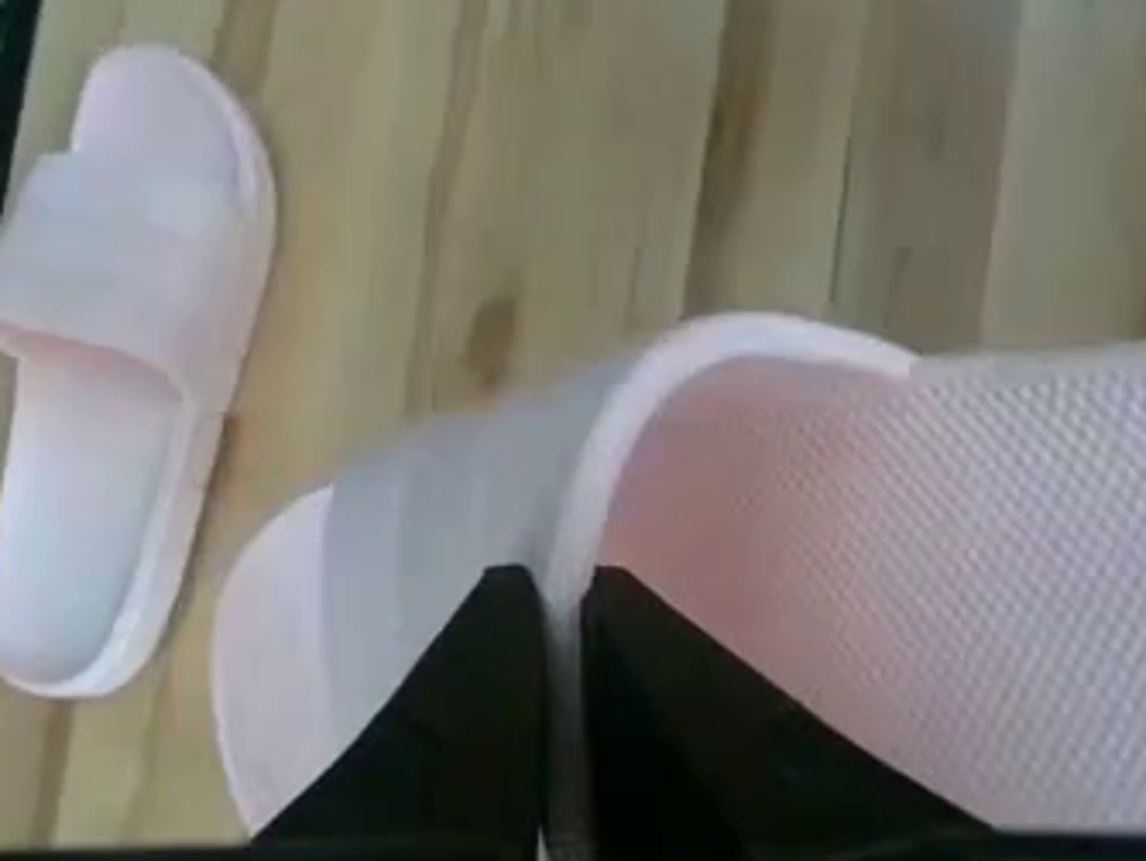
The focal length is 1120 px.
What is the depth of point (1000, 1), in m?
0.33
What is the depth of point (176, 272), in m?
0.39
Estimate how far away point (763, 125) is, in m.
0.35
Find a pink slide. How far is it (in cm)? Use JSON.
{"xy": [118, 286], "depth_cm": 38.8}
